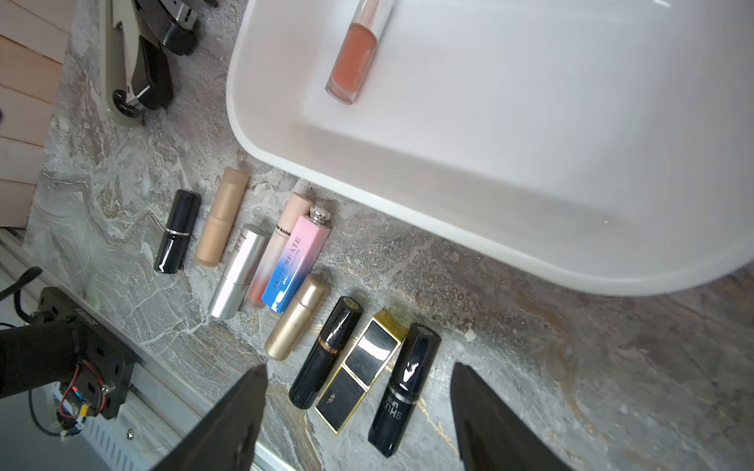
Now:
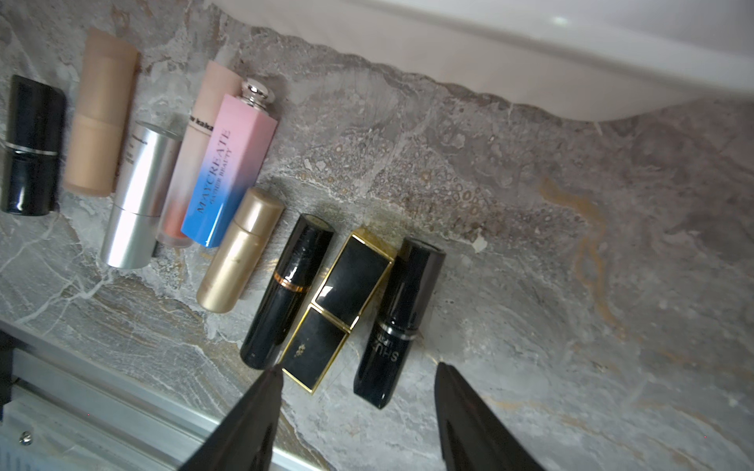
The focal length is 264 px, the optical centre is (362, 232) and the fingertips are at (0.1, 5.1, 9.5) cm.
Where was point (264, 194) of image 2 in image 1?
[317, 279]
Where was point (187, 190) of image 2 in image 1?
[268, 272]
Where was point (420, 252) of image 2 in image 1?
[423, 337]
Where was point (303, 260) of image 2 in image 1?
[339, 330]
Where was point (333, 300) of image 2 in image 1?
[357, 364]
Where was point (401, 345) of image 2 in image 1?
[404, 407]
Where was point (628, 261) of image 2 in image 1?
[590, 366]
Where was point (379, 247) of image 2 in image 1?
[394, 327]
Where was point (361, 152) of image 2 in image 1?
[386, 256]
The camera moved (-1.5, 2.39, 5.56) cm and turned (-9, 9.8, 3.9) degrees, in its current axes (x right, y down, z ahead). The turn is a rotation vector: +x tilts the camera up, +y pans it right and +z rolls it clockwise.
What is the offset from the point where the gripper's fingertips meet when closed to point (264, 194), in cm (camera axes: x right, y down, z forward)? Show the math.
In image 1: (317, 279)
Lens distortion: small, but non-square pixels can throw off triangulation
Estimated depth ~ 13.5 cm
Right of the camera = (x - centre x) * depth / focal length = (264 - 362) * 13.5 / 264 = -5.0 cm
Down from the camera = (y - centre y) * depth / focal length = (194 - 232) * 13.5 / 264 = -1.9 cm
From the fingertips = (right, down, depth) - fingertips = (-5.0, -1.9, 13.5) - (0.1, 5.1, 9.5) = (-5.1, -7.0, 4.0) cm
Between the fingers? no
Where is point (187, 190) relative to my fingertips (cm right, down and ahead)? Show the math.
In image 1: (268, 272)
Lens distortion: small, but non-square pixels can throw off triangulation
Estimated depth ~ 13.9 cm
Right of the camera ~ -9.2 cm
Down from the camera ~ -2.0 cm
From the fingertips = (right, down, depth) - fingertips = (-9.2, -2.0, 13.9) - (0.1, 5.1, 9.5) = (-9.3, -7.1, 4.4) cm
Between the fingers? no
